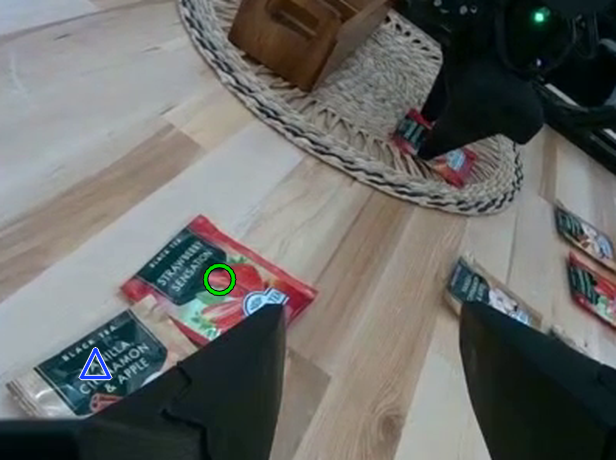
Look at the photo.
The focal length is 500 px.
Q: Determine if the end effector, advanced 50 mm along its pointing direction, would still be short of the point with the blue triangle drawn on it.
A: Yes
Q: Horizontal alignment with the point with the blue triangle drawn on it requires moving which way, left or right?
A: left
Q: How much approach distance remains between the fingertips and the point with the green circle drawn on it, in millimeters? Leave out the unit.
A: 131
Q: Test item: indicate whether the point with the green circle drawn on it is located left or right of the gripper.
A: left
